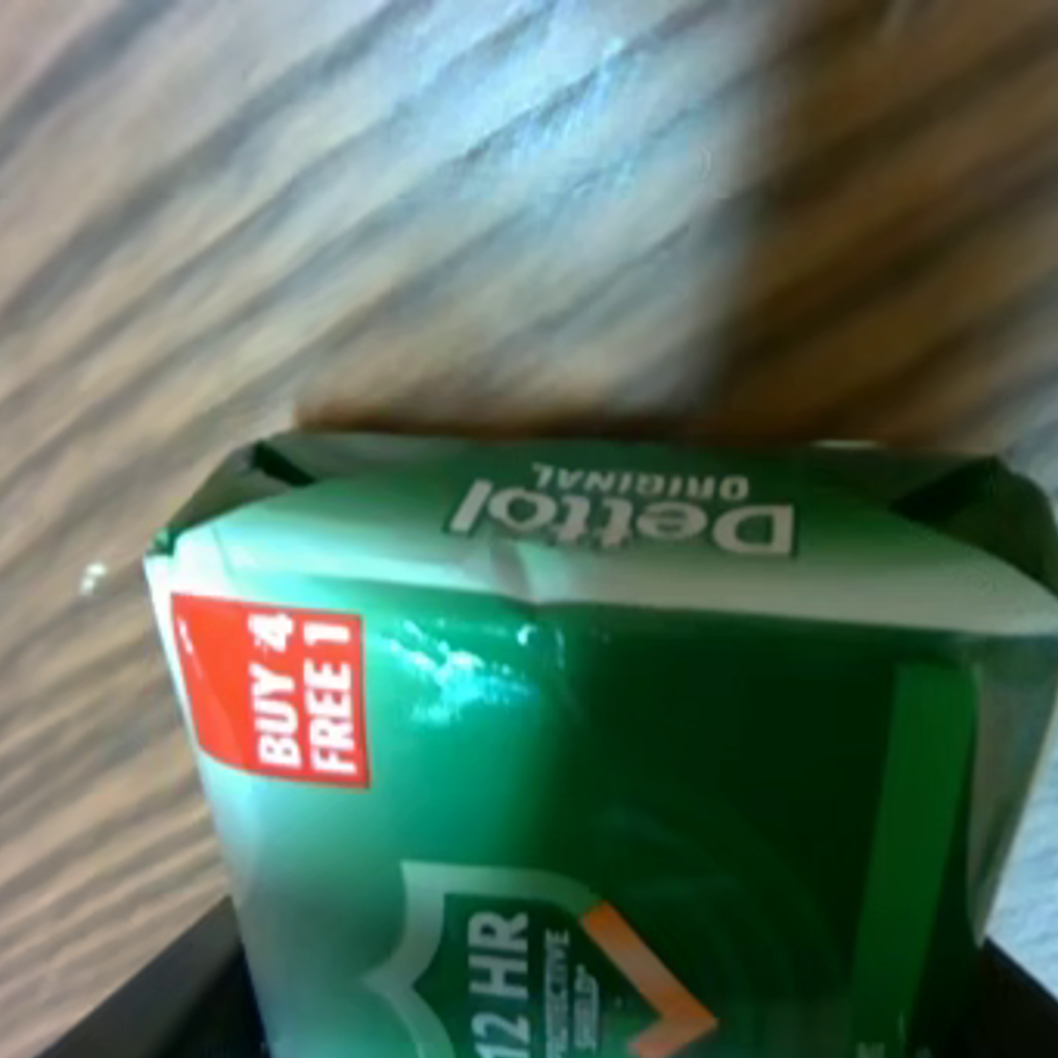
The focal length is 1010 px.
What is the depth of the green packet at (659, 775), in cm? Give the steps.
Actual span: about 5.0 cm
Opposite edges: (203, 775), (1031, 775)
Span in the image = 1031 - 203 = 828 px
Distance from the camera = focal length * actual span / span in the image = 1010 * 5.0 / 828 = 6.1 cm
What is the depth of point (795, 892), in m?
0.061
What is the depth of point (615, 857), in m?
0.061
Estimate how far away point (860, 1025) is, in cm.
6.5
